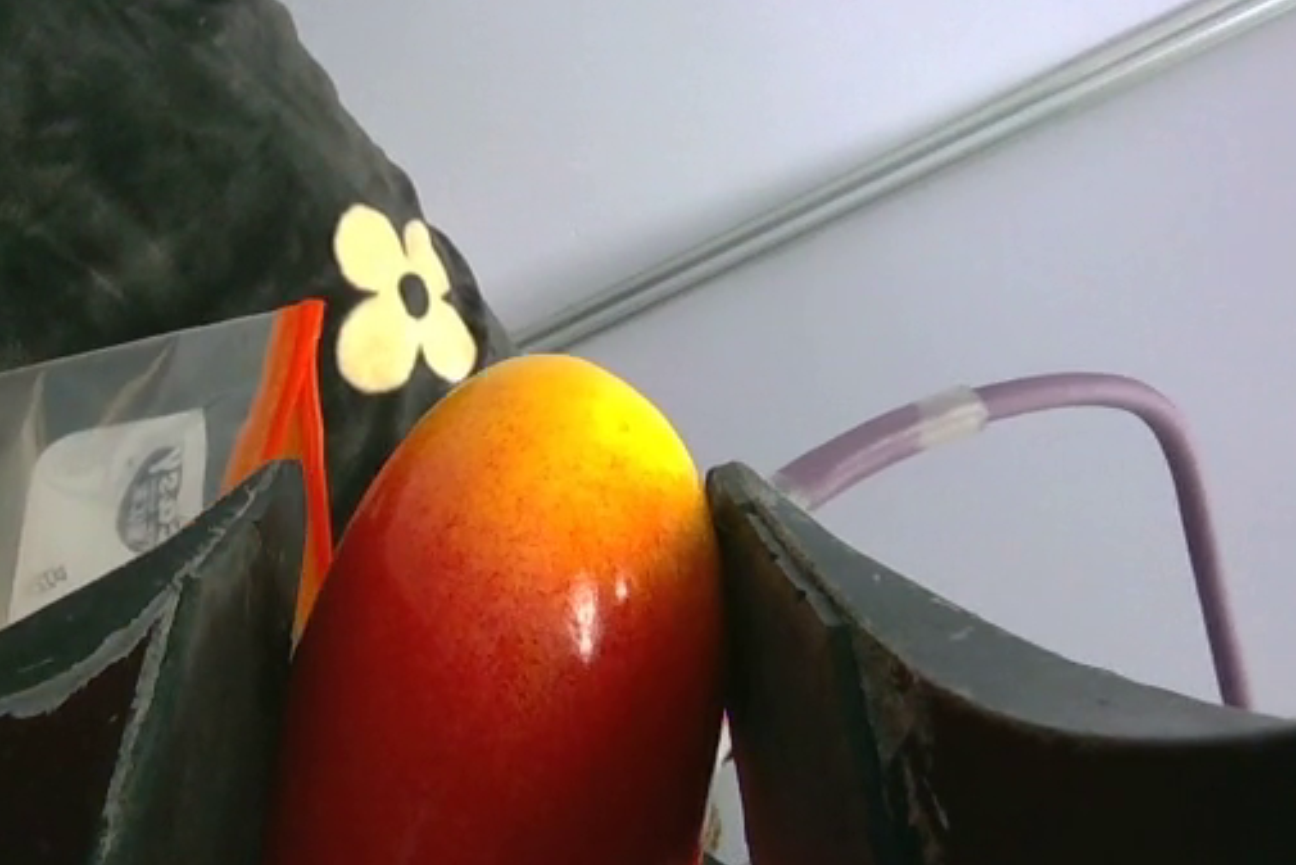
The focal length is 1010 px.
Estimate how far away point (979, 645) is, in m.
0.081
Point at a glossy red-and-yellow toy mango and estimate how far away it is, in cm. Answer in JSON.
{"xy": [514, 691], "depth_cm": 10.3}
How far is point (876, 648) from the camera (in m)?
0.080
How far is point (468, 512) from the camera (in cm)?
11.4
